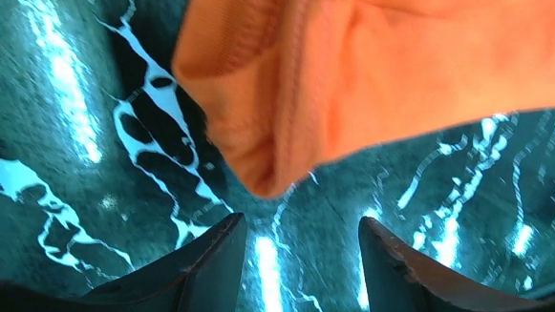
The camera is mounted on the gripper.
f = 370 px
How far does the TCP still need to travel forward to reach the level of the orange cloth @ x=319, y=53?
About 2.5 centimetres along the axis.
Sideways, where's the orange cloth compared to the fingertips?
Probably 0.6 centimetres right.
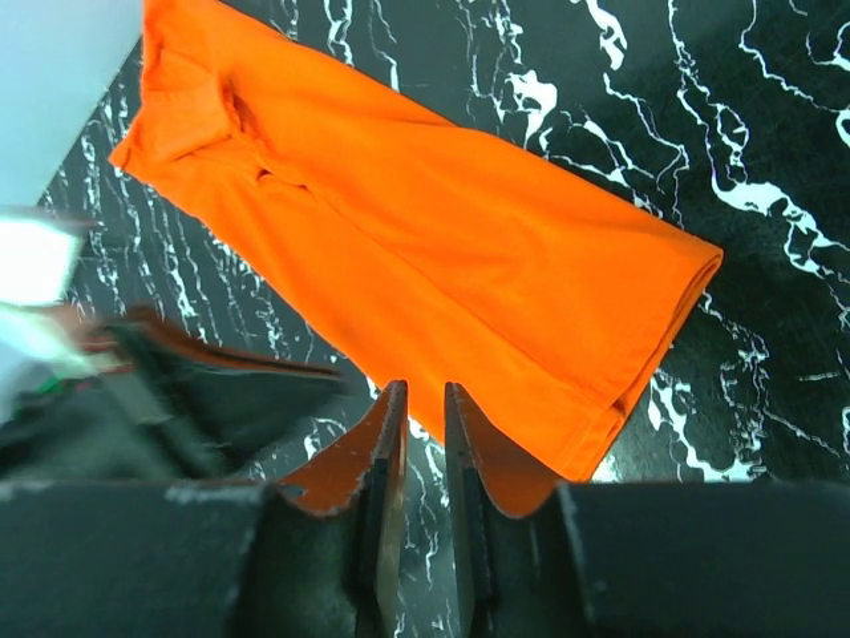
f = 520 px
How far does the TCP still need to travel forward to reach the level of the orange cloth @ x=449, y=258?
About 19.0 centimetres along the axis.
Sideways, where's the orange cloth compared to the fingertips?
Probably 1.6 centimetres right.
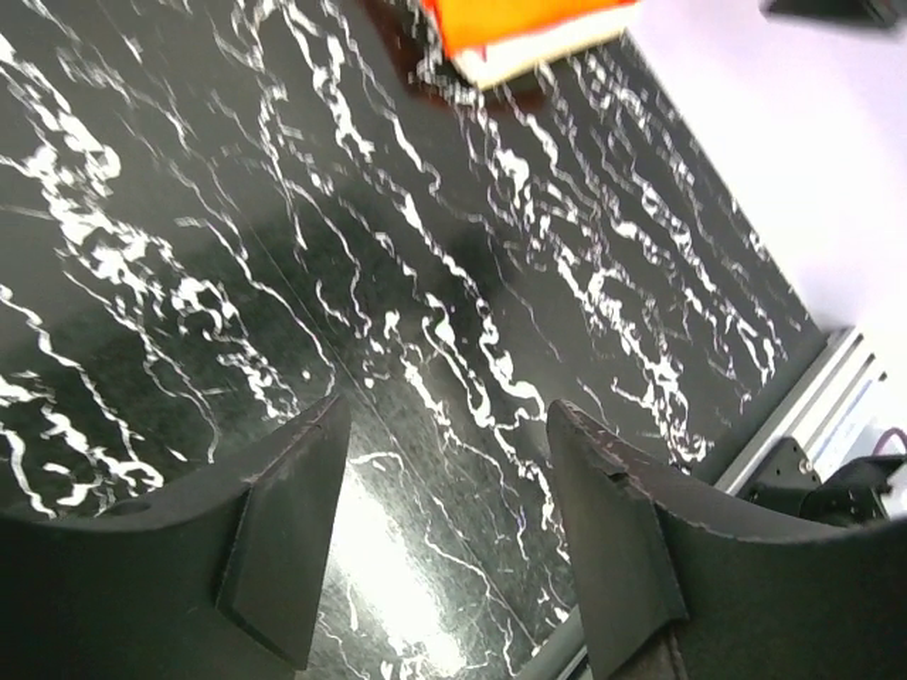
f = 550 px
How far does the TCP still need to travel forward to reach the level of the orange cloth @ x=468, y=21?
About 44.4 centimetres along the axis.
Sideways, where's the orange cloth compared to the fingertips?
Probably 1.0 centimetres right.
